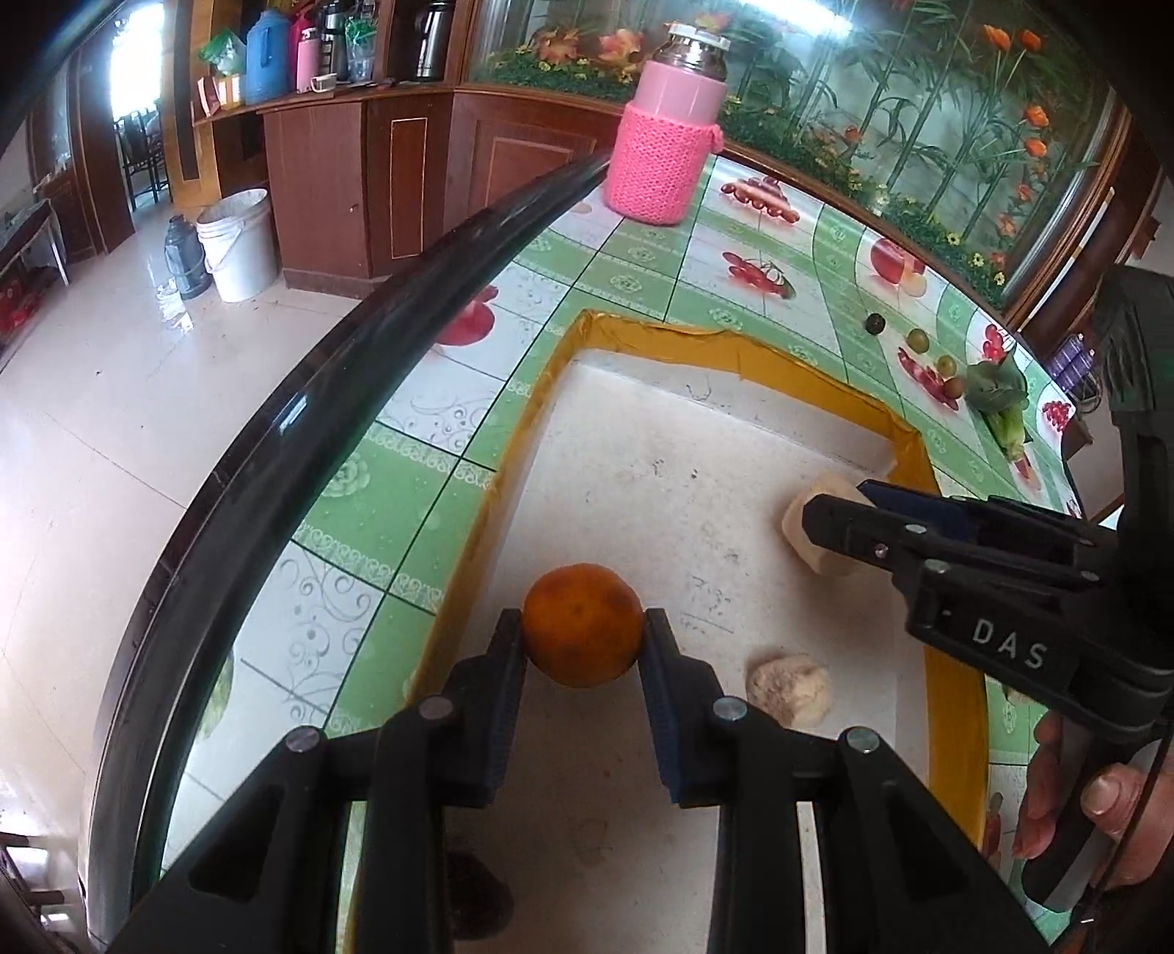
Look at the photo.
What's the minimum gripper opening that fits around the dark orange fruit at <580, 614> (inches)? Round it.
1 in
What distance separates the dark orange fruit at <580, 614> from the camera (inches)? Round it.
4 in
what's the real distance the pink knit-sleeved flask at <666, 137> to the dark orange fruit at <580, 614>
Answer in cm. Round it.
34 cm
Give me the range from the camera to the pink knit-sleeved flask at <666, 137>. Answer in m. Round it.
0.25 m
